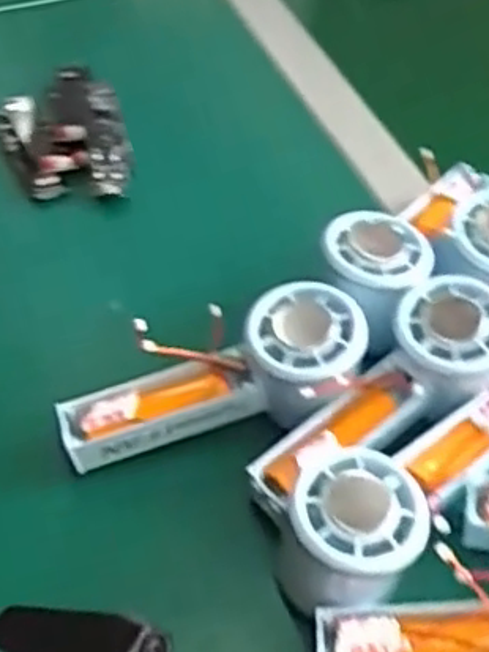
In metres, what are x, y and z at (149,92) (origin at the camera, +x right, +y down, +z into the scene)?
(-0.078, -0.192, 0.728)

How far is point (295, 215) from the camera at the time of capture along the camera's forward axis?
736 millimetres

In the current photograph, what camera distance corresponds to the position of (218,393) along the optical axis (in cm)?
44.1

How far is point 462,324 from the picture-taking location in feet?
1.43

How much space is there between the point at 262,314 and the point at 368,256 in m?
0.07

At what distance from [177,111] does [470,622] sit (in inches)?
19.39

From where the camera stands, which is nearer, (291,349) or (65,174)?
(291,349)

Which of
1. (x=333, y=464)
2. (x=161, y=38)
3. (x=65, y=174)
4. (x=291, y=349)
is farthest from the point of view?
(x=161, y=38)

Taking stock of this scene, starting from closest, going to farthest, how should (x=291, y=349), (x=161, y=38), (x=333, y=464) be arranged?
(x=333, y=464) → (x=291, y=349) → (x=161, y=38)

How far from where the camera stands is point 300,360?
0.42 metres

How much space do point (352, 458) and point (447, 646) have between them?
83 mm

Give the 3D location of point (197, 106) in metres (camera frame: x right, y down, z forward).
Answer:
(-0.038, -0.182, 0.732)

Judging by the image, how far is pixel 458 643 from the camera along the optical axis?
37.0 cm

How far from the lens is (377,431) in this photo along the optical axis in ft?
1.41

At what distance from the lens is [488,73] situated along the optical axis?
146.0 centimetres

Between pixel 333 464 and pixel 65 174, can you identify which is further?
pixel 65 174

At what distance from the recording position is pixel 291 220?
738 millimetres

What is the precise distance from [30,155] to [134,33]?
0.625 feet

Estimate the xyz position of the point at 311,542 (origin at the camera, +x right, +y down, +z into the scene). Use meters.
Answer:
(0.028, 0.088, 0.371)

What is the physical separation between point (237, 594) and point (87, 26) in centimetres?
48.1

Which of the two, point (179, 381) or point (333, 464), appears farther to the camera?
point (179, 381)

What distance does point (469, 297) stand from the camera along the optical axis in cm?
44.7

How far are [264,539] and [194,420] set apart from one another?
6.7 centimetres
